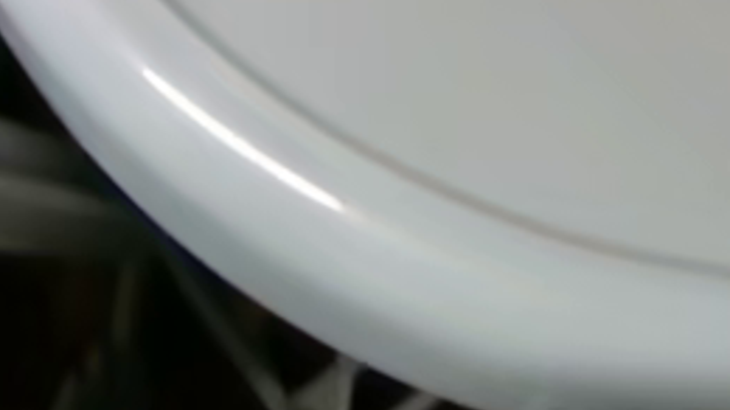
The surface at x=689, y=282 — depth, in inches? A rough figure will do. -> ~3in
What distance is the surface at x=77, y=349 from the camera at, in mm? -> ~164mm
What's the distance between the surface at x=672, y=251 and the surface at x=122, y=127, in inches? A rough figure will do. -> ~2in
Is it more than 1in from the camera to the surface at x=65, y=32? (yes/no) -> yes
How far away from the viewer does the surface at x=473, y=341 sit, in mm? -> ~77mm
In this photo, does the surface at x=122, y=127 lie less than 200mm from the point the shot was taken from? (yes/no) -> yes
